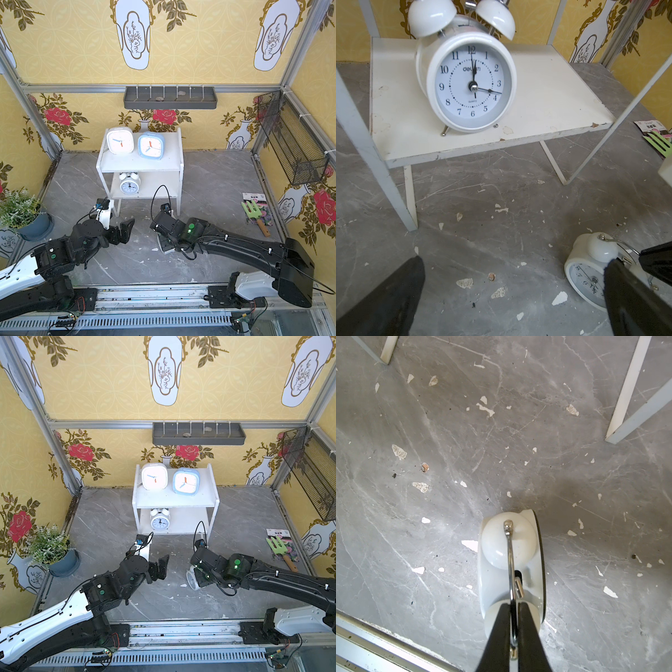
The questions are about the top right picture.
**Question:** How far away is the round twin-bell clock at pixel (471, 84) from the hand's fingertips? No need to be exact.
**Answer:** approximately 13 centimetres

